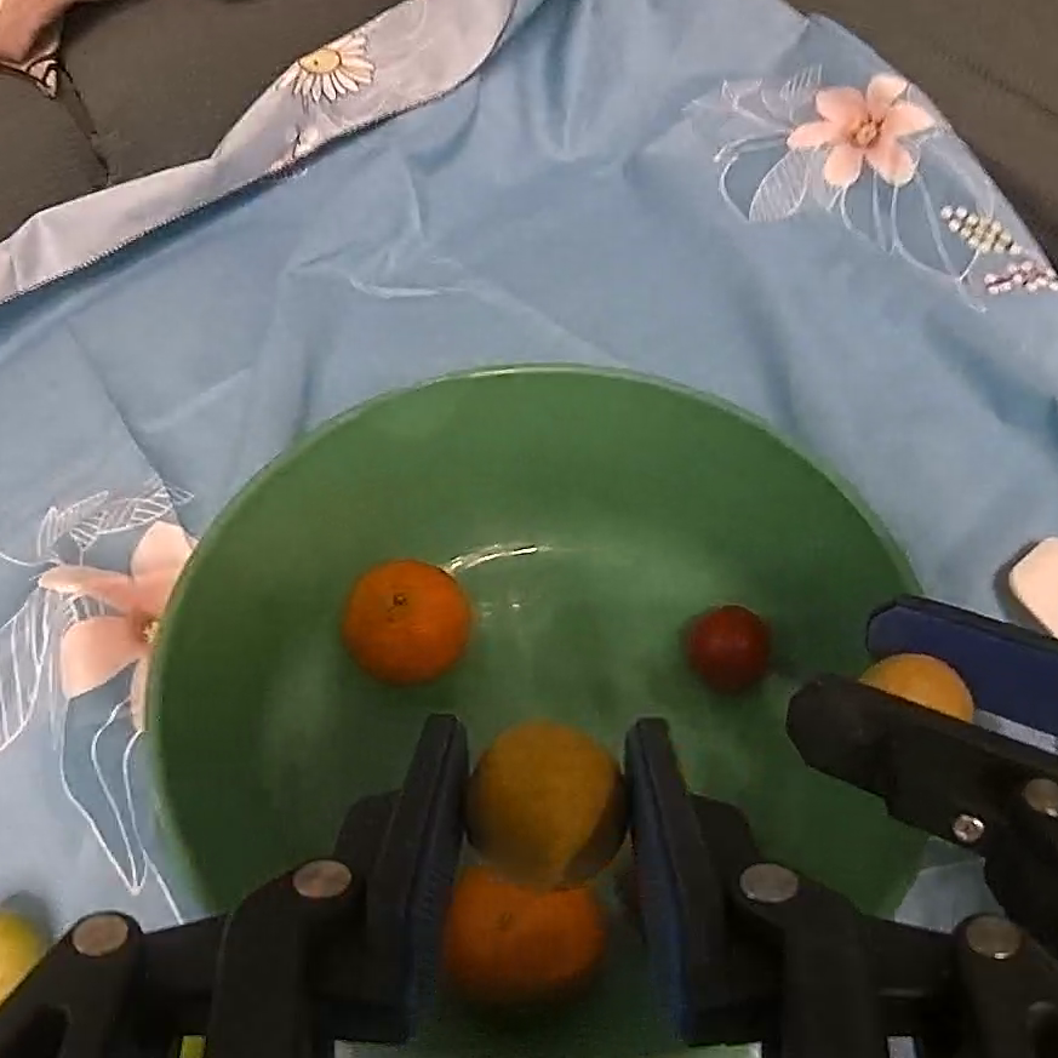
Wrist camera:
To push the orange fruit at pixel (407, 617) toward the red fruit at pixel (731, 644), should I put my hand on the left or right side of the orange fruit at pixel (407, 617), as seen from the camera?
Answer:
left
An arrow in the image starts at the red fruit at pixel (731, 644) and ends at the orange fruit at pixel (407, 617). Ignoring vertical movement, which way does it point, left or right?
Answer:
left
